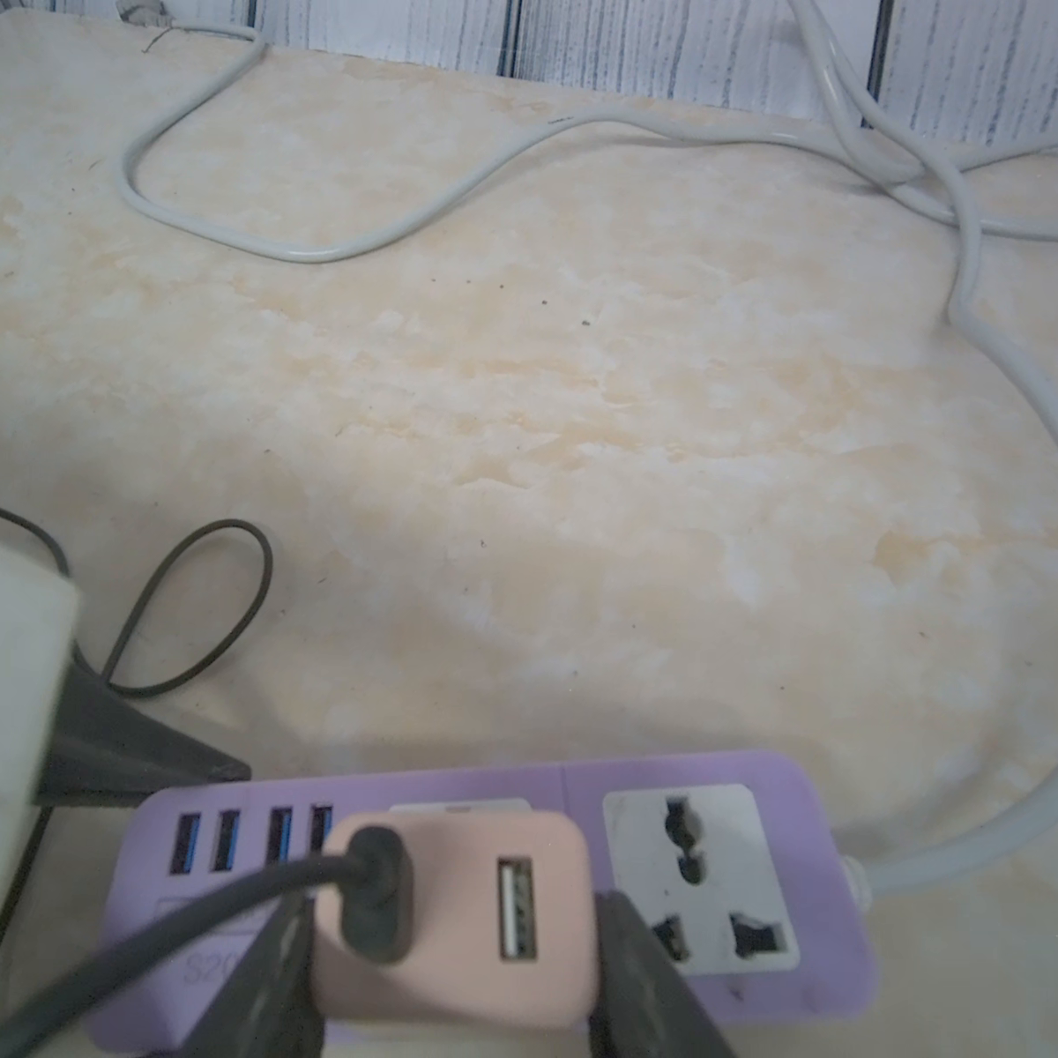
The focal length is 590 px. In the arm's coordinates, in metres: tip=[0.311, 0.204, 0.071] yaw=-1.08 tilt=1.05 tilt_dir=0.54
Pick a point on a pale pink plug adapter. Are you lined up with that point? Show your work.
Pale pink plug adapter: pixel (500, 964)
Spot straight below the gripper: (457, 893)
Gap right in the image ≈ 0.007 m
Gap up in the image ≈ -0.010 m
Image right, in the arm's axes = (cos(yaw), sin(yaw)) = (cos(-1.08), sin(-1.08)) = (0.471, -0.882)
Image up, in the arm's axes = (-sin(yaw), cos(yaw)) = (0.882, 0.471)
Move = gap right * image right + gap up * image up = 0.007 * (0.471, -0.882) + (-0.010) * (0.882, 0.471) = (-0.006, -0.011) m
New position = tip + move = (0.311, 0.204) + (-0.006, -0.011) = (0.305, 0.193) m
Length of the move = sqrt((-0.006)^2 + (-0.011)^2) = 0.013 m
Lined up (within 0.02 m)? 0.013 < 0.02, so yes
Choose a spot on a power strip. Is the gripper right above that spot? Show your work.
Power strip: pixel (705, 828)
Spot straight below the gripper: (457, 893)
Gap right in the image ≈ 0.047 m
Gap up in the image ≈ 0.012 m
Image right, in the arm's axes = (cos(yaw), sin(yaw)) = (cos(-1.08), sin(-1.08)) = (0.471, -0.882)
Image up, in the arm's axes = (-sin(yaw), cos(yaw)) = (0.882, 0.471)
Move = gap right * image right + gap up * image up = 0.047 * (0.471, -0.882) + 0.012 * (0.882, 0.471) = (0.033, -0.036) m
New position = tip + move = (0.311, 0.204) + (0.033, -0.036) = (0.344, 0.168) m
Length of the move = sqrt(0.033^2 + (-0.036)^2) = 0.049 m
Lined up (within 0.02 m)? 0.049 >= 0.02, so no
